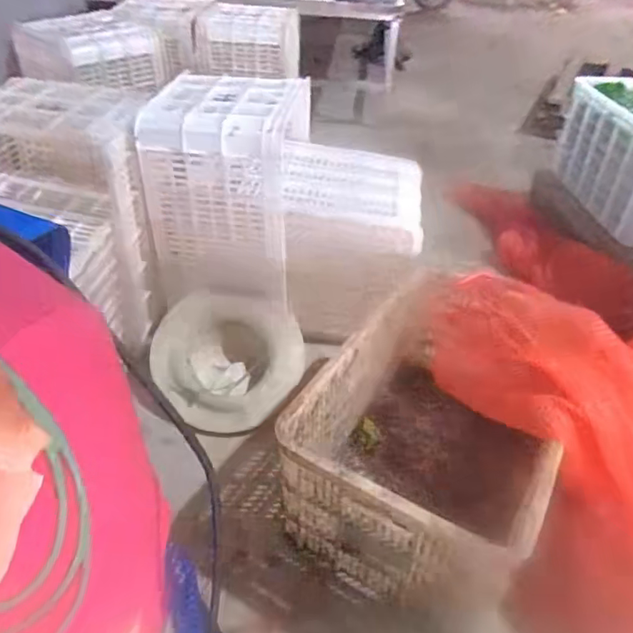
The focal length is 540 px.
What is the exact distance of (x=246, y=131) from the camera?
0.924 m

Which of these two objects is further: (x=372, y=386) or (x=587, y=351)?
(x=372, y=386)

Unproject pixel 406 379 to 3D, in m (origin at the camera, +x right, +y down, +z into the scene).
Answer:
(0.185, 0.129, 1.112)

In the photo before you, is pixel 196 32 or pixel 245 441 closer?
pixel 245 441

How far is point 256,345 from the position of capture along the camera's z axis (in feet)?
3.779

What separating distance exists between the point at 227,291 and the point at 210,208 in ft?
0.640

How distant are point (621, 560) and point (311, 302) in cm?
73.0

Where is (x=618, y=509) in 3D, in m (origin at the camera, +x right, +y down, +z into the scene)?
(0.465, 0.297, 0.838)

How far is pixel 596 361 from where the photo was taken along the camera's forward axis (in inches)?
33.98

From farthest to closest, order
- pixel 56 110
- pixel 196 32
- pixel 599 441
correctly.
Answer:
pixel 196 32 > pixel 56 110 > pixel 599 441

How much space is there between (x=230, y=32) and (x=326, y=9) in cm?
38.9

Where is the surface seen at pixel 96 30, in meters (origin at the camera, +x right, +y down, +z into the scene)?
(-0.572, -0.745, 1.416)

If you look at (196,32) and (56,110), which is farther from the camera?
(196,32)

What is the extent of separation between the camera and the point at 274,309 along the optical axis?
1.117 m

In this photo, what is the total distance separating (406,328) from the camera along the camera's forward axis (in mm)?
1099

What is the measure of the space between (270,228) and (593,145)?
101.6 cm

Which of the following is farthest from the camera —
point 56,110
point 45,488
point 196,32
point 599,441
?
point 196,32

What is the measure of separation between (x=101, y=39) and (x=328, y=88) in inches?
48.64

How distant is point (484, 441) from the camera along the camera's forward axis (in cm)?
102.7

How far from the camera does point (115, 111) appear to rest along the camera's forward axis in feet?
3.145

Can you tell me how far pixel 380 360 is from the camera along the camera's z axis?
1.089 metres

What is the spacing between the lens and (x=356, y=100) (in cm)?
247.6
